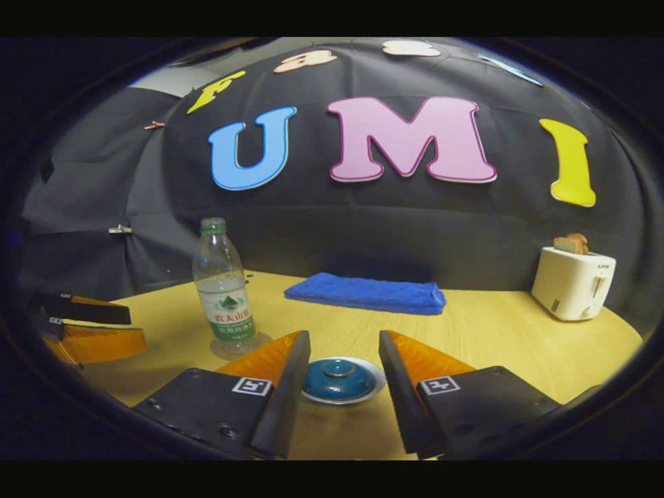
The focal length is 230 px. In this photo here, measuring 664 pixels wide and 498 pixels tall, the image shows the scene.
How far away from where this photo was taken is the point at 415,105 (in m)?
0.384

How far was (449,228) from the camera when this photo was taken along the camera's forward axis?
0.426m

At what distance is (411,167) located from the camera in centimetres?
41.8

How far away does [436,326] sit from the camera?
32.2cm

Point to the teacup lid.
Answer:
(339, 378)

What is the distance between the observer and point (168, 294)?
464 millimetres

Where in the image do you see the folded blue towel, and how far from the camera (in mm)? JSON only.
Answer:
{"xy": [366, 292], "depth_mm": 458}

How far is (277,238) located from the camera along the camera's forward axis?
23.94 inches

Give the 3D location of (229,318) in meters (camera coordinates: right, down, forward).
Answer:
(-0.122, 0.092, 0.230)

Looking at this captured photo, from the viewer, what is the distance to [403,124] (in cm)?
40.4

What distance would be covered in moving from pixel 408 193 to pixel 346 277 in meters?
0.281

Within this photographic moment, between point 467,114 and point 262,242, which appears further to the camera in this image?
point 262,242

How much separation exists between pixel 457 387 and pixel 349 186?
0.482m

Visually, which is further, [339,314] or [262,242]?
[262,242]

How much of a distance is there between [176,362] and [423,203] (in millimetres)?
545

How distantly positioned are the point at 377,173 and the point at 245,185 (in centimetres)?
37.9

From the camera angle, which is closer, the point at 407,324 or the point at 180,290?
the point at 407,324

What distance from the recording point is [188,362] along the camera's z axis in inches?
8.30

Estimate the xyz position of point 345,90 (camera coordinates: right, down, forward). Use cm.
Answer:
(2.8, -47.6, 44.3)
